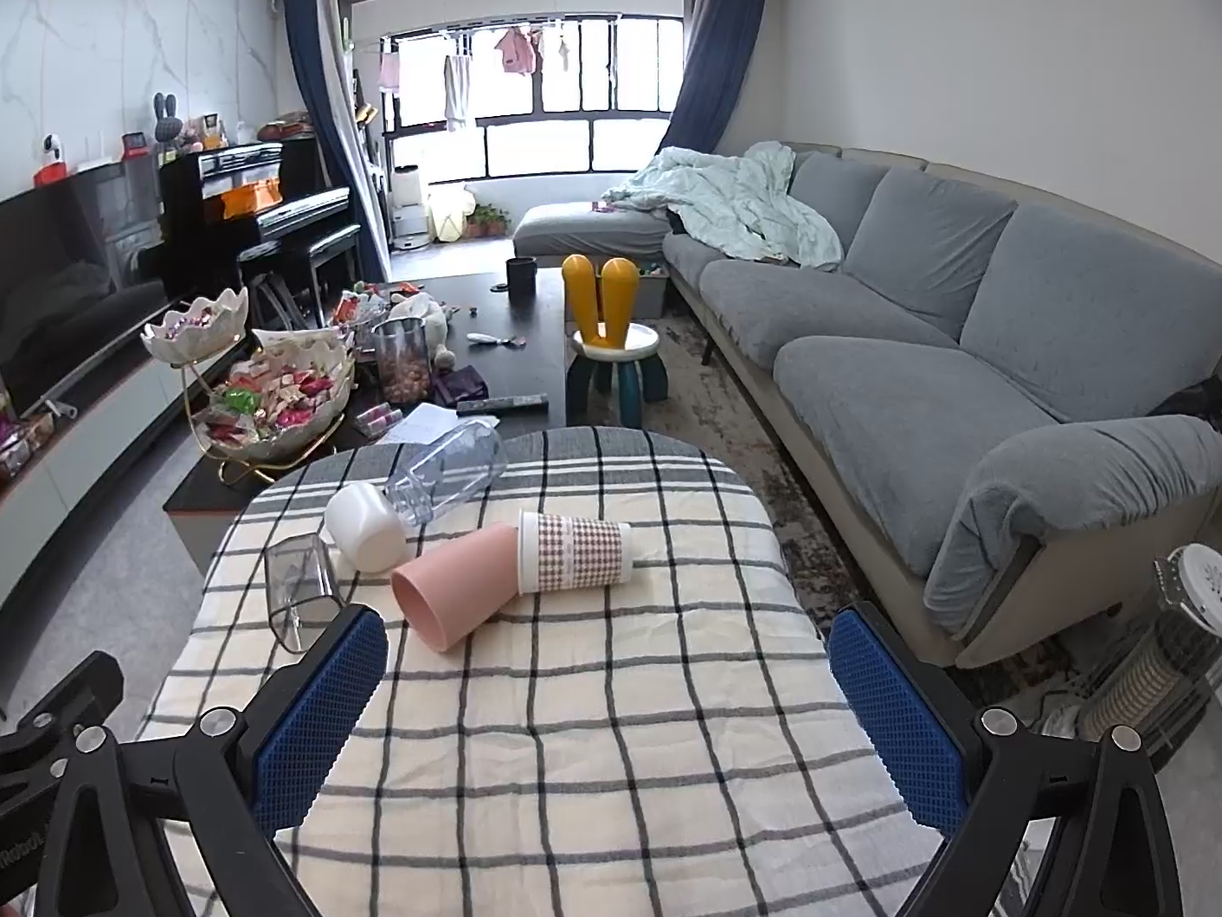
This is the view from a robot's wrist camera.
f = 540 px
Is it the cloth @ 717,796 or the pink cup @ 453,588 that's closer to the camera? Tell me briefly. Should be the cloth.
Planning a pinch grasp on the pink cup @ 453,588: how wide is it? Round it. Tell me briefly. 3 in, roughly.
